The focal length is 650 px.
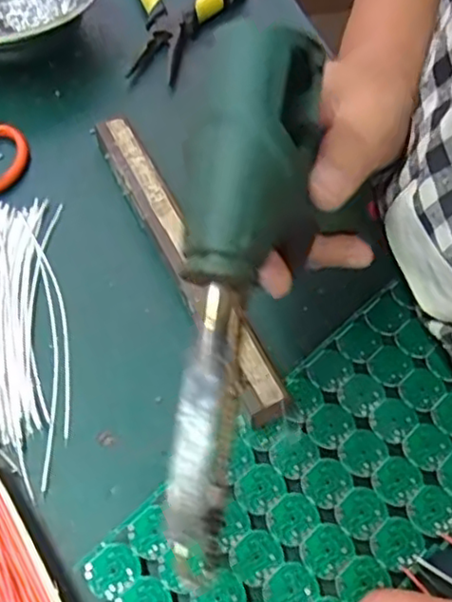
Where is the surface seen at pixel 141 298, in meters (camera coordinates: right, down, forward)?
(-0.044, -0.001, 0.343)

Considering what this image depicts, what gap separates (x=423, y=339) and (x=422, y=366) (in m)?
0.015

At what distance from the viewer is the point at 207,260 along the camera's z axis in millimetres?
210

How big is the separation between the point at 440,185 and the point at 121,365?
0.168 m

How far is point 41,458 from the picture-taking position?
0.939ft

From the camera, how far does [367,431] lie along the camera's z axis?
28.7 centimetres

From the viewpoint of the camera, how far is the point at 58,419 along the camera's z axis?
0.297 metres

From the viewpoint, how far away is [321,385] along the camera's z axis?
0.989 ft

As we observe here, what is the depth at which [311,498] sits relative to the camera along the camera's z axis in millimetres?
270

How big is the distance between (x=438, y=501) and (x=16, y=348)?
207 millimetres

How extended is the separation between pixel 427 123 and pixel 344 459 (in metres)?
0.142

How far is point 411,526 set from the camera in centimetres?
26.3

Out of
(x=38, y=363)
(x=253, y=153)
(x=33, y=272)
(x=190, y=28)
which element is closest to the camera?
(x=253, y=153)

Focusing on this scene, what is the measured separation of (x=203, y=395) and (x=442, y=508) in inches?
5.01

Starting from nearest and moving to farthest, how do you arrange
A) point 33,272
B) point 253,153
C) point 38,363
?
1. point 253,153
2. point 38,363
3. point 33,272

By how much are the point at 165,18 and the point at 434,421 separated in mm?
320

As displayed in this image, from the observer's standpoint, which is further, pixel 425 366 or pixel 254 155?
pixel 425 366

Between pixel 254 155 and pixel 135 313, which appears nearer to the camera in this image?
pixel 254 155

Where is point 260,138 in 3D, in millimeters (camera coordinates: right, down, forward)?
(11, -52, 212)

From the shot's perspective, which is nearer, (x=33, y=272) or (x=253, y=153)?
(x=253, y=153)

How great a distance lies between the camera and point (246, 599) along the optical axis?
0.246 metres

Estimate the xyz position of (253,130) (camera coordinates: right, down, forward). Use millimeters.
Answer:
(9, -54, 212)

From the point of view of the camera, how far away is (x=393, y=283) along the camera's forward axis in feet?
1.100
